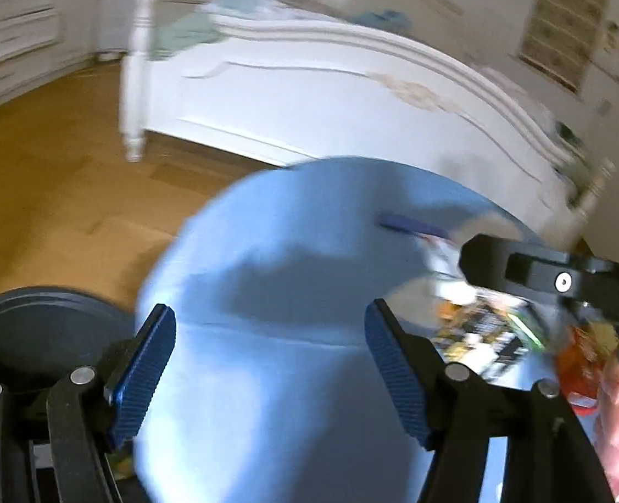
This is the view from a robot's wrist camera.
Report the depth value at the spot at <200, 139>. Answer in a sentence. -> In camera coordinates, the spot at <200, 139> has a depth of 1127 millimetres.
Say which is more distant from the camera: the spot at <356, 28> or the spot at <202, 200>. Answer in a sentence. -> As for the spot at <356, 28> and the spot at <202, 200>, the farther away is the spot at <202, 200>.
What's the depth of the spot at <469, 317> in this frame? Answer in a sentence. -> The distance from the camera to the spot at <469, 317> is 245 millimetres.
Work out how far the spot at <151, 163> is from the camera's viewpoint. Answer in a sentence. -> Looking through the camera, the spot at <151, 163> is about 1191 millimetres away.
